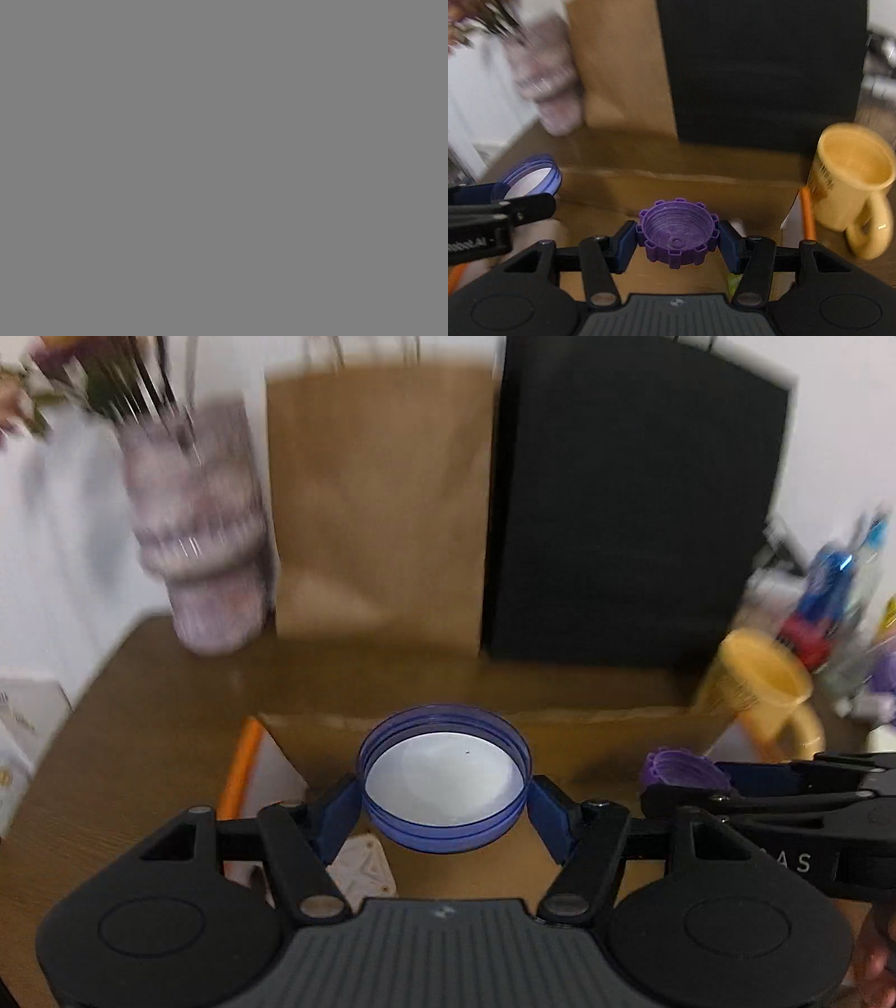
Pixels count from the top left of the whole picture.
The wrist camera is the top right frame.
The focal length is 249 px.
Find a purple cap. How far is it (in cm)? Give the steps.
Pixel: (677, 236)
Opposite edges: (637, 238), (717, 229)
Size in pixels = √((717 − 637)² + (238 − 229)²) = 81 px
True size ≈ 4.3 cm
Depth = focal length × true size ÷ size in pixels = 249 × 4.3 ÷ 81 = 13.2 cm
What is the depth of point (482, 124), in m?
0.780
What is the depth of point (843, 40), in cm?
20.0
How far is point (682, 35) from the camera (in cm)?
26.8
